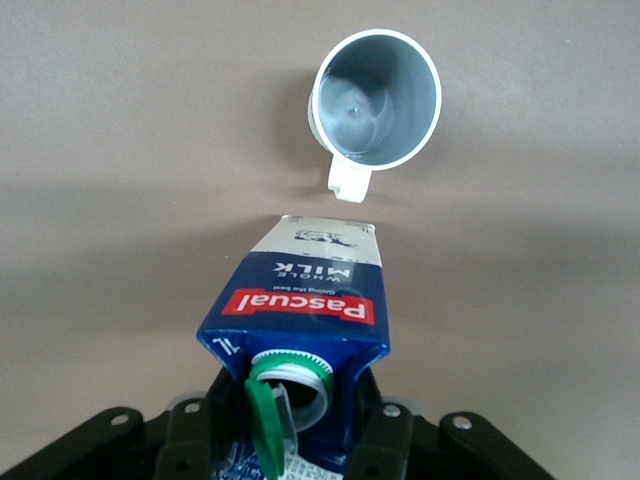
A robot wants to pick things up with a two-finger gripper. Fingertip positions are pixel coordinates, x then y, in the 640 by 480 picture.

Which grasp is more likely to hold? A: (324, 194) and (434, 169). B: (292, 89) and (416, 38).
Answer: B

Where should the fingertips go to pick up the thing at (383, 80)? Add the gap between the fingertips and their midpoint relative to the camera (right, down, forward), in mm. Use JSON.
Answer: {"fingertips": [[299, 127], [424, 148]], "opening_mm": 89, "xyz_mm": [28, -73, 267]}

